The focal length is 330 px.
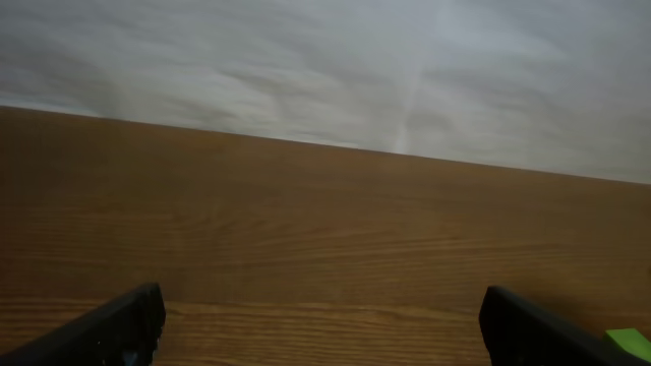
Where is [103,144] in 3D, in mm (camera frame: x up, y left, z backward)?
(60, 329, -501)

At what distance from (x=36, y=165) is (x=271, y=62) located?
14.49 inches

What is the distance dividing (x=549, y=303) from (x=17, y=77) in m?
0.826

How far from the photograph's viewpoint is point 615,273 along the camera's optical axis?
438 mm

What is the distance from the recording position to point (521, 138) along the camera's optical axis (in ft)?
2.273

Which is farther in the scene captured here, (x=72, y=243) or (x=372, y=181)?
(x=372, y=181)

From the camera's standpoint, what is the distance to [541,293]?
0.380 metres

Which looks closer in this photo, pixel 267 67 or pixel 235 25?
pixel 235 25

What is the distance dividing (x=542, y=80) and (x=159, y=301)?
2.466 feet

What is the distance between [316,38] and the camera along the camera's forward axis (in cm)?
55.0

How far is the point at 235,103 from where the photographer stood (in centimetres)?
59.5

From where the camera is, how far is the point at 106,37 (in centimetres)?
51.7

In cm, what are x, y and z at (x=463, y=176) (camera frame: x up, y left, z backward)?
(1.4, -28.1, -63.7)

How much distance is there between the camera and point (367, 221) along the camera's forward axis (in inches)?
17.63

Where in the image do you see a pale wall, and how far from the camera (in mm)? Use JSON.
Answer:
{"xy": [304, 70], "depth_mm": 577}

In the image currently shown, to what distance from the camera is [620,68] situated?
632 mm

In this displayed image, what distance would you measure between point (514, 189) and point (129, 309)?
688 mm

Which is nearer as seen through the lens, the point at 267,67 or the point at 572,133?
the point at 267,67
